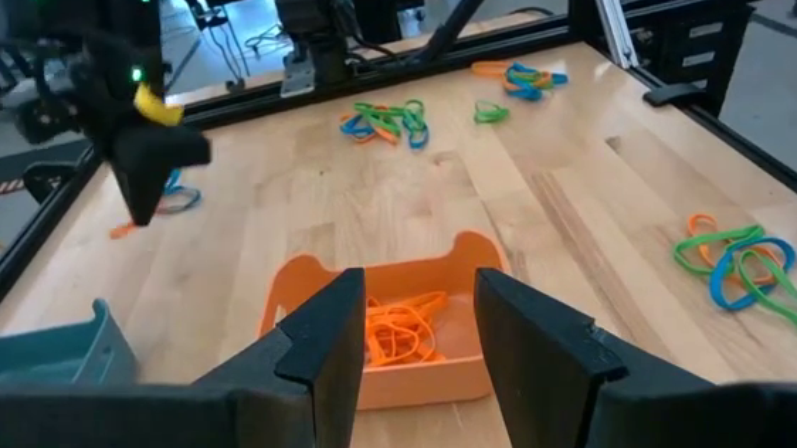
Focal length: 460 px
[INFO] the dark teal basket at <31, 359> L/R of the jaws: left
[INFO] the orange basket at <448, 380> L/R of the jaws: right
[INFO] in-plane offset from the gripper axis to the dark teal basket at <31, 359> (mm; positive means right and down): (-290, 176)
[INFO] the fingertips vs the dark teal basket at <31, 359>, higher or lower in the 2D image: higher
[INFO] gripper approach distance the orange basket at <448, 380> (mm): 112
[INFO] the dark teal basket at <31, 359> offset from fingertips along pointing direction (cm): 20
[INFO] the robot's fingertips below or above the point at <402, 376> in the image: above
